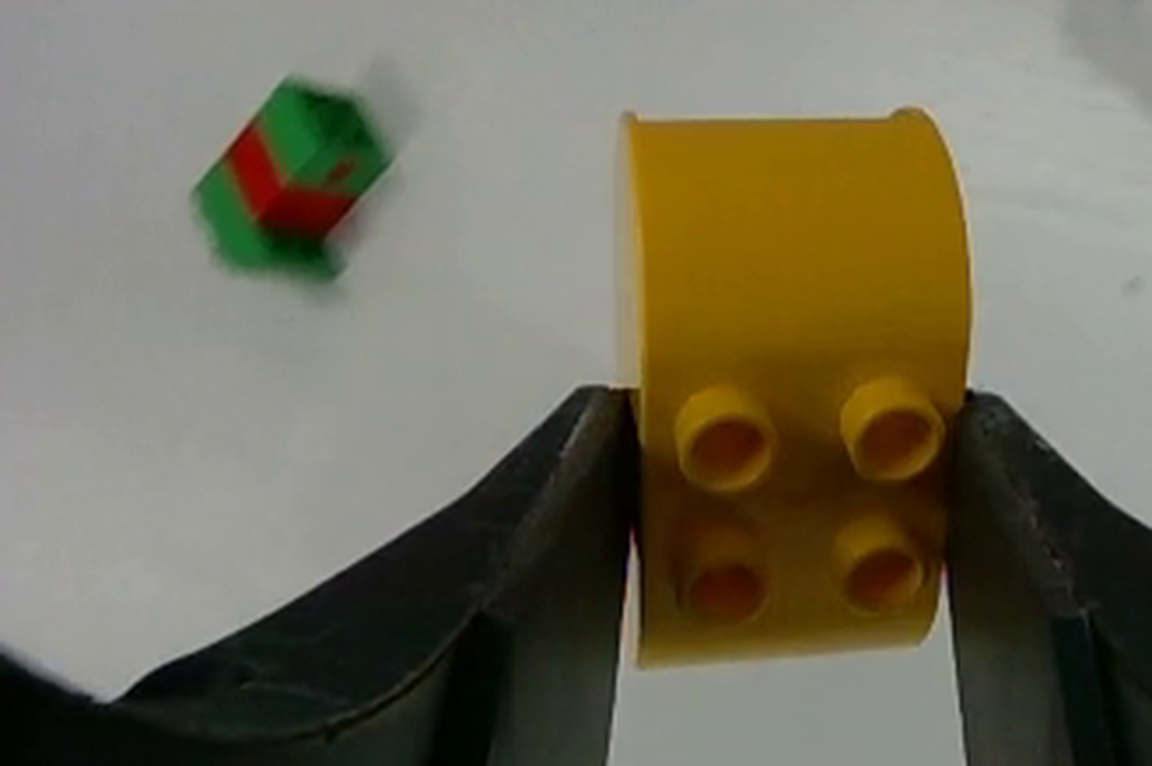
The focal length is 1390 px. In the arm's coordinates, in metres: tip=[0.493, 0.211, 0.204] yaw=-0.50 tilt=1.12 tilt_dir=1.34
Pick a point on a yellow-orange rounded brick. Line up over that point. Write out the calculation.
Yellow-orange rounded brick: at (793, 267)
Where the gripper would land: (786, 421)
Error right in the image ≈ 0.013 m
Error up in the image ≈ 0.013 m
Image right, in the arm's axes = (cos(yaw), sin(yaw)) = (cos(-0.50), sin(-0.50)) = (0.878, -0.479)
Image up, in the arm's axes = (-sin(yaw), cos(yaw)) = (0.479, 0.878)
Move = error right × image right + error up × image up = 0.013 × (0.878, -0.479) + 0.013 × (0.479, 0.878) = (0.018, 0.005) m
Goal = tip + move = (0.493, 0.211) + (0.018, 0.005) = (0.511, 0.216) m
Length of the move = √(0.018² + 0.005²) = 0.019 m
Already lined up (within 0.02 m)? 0.019 < 0.02, so yes
